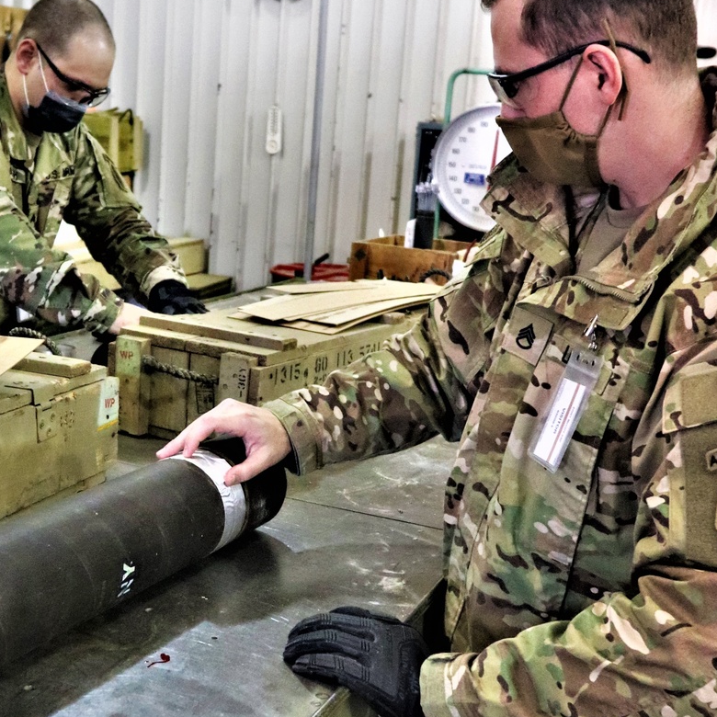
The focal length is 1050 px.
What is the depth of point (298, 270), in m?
4.934
